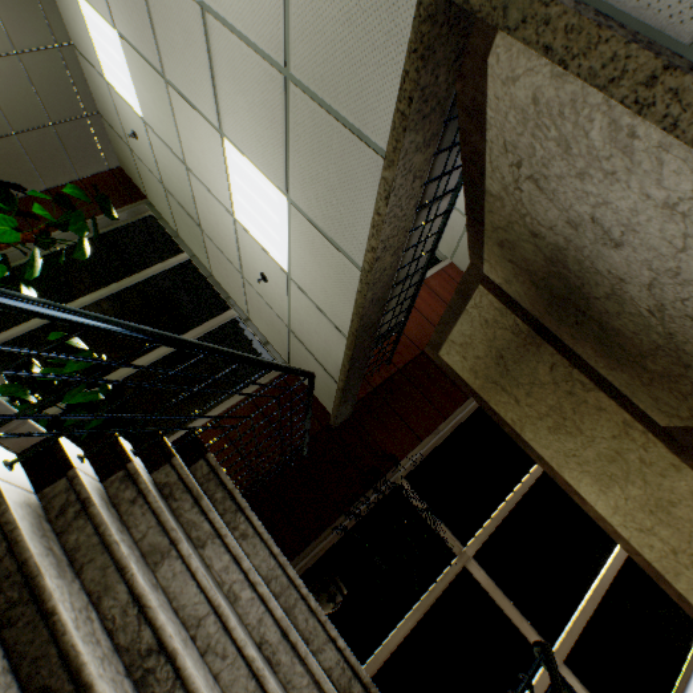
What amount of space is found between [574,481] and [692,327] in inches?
149

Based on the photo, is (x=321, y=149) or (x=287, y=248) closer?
(x=321, y=149)

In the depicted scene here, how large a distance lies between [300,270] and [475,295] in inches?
84.6

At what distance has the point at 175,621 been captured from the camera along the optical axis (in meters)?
1.98

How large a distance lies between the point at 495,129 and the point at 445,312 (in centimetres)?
347

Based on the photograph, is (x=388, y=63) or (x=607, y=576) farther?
(x=607, y=576)

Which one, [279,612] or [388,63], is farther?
[279,612]

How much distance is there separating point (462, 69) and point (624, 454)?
4263 mm

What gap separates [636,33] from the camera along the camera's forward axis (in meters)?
1.20

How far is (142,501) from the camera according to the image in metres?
2.32

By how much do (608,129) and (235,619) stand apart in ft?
9.00

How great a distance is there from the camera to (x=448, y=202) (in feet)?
12.5

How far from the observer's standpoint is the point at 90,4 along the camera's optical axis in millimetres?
4710

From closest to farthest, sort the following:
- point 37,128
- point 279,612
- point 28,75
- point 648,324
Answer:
point 279,612 < point 648,324 < point 28,75 < point 37,128

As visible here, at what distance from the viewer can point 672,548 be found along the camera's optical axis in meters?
4.61

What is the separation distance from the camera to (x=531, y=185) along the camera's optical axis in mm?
2346

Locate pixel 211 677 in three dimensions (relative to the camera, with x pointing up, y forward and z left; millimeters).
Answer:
(-1416, 1942, 568)

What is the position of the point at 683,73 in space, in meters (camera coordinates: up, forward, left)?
(0.78, 1.11, -0.96)

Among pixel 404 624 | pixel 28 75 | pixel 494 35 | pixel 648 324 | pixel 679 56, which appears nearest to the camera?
pixel 679 56

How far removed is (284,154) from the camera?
3.19 metres

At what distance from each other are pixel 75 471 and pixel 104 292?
5.23 metres

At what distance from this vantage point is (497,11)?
4.62ft

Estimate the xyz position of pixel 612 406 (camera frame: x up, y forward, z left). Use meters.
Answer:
(-0.61, 4.22, -2.75)
